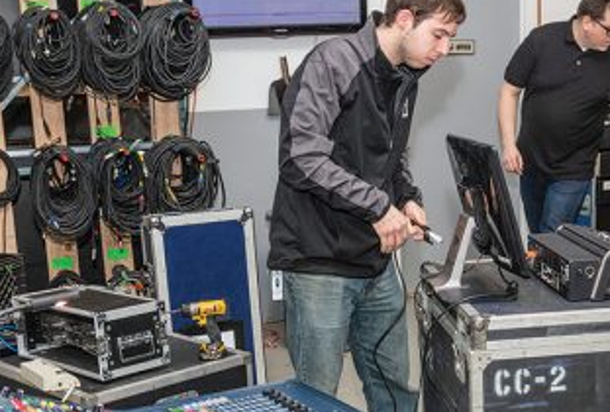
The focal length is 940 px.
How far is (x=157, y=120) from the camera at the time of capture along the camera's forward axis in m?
4.72

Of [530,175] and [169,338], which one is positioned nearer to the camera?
[169,338]

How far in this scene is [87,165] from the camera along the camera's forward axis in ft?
14.8

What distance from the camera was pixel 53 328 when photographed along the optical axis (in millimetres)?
2694

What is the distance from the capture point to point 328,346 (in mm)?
2582

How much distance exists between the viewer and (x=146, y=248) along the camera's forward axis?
395 cm

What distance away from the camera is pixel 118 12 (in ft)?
14.5

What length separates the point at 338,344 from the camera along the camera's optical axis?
2596 mm

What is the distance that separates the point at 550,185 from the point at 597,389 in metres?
2.48

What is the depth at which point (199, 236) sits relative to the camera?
3.96m

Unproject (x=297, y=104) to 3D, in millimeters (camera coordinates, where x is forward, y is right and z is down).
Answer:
(2511, -15, -262)

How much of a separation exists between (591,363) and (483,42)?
12.8ft

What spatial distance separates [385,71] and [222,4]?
8.77 ft

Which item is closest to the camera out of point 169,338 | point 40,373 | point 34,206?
point 40,373

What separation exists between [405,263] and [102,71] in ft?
6.95

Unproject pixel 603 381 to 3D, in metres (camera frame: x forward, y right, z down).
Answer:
(2.15, 0.71, 0.42)

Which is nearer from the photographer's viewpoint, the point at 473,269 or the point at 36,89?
the point at 473,269

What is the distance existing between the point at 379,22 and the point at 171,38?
6.76 ft

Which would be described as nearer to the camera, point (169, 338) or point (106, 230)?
point (169, 338)

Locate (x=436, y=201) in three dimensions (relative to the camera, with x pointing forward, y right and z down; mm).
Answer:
(5721, 806, -31)

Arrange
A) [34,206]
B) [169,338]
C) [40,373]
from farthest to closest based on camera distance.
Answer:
[34,206] → [169,338] → [40,373]

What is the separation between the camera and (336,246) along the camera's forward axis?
2535 millimetres

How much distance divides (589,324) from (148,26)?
289 centimetres
